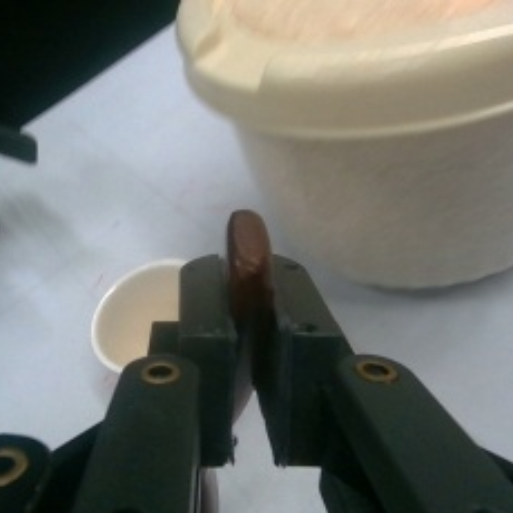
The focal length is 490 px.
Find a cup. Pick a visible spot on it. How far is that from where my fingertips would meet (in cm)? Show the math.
Where the fingertips would meet: pixel (233, 295), depth ≈ 11.2 cm
Cup: pixel (128, 320), depth ≈ 25.0 cm
Ahead = object depth - fingertip depth = 25.0 - 11.2 = 13.8 cm
Right of the fingertips ≈ -4.3 cm
Down from the fingertips ≈ 2.1 cm
Straight-line distance = sqrt(ahead^2 + right^2 + down^2) = sqrt(13.8^2 + (-4.3)^2 + 2.1^2) = 14.6 cm
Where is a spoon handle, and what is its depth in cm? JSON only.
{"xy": [248, 246], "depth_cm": 9.4}
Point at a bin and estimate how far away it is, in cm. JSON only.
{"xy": [436, 168], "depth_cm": 17.5}
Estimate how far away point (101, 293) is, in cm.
34.7
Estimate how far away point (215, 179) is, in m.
0.38
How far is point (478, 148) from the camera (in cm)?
16.7
